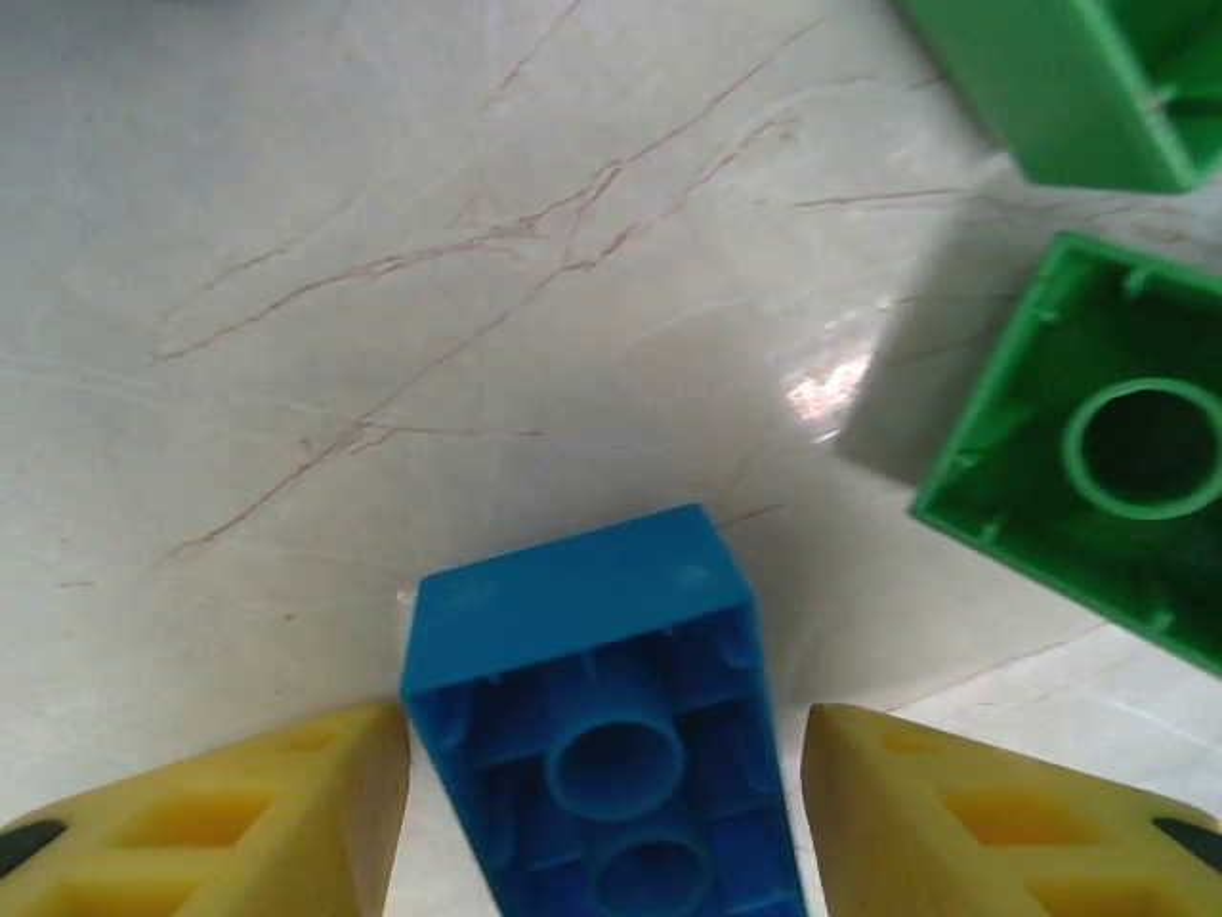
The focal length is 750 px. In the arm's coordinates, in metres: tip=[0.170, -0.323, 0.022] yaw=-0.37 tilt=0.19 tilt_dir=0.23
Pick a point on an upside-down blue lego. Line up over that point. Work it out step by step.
Upside-down blue lego: at (596, 734)
Spot straight below the gripper: (606, 744)
Gap right in the picture ≈ -0.003 m
Gap up in the picture ≈ 0.013 m
Picture right, in the arm's axes = (cos(yaw), sin(yaw)) = (cos(-0.37), sin(-0.37)) = (0.932, -0.362)
Picture up, in the arm's axes = (-sin(yaw), cos(yaw)) = (0.362, 0.932)
Move = gap right · picture right + gap up · picture up = -0.003 · (0.932, -0.362) + 0.013 · (0.362, 0.932) = (0.002, 0.013) m
New position = tip + move = (0.170, -0.323) + (0.002, 0.013) = (0.172, -0.310) m
Length of the move = √(0.002² + 0.013²) = 0.013 m
Already lined up (within 0.02 m)? 0.013 < 0.02, so yes
